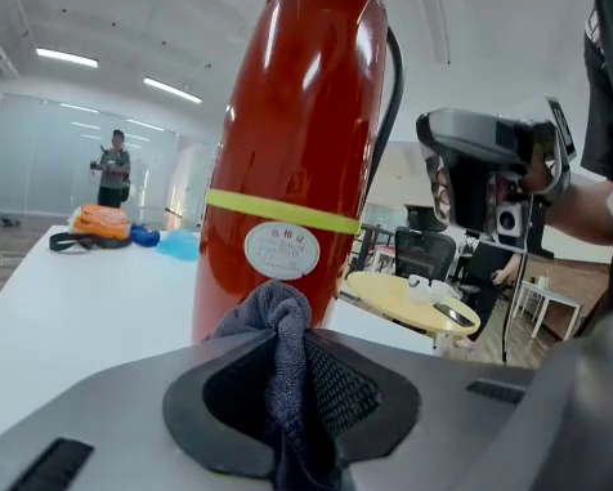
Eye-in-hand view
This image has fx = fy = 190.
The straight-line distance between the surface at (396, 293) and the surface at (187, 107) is 19 ft.
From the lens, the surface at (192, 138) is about 14 ft away.
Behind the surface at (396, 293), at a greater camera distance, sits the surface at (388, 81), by 5 ft.
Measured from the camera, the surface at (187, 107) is 12 ft away.
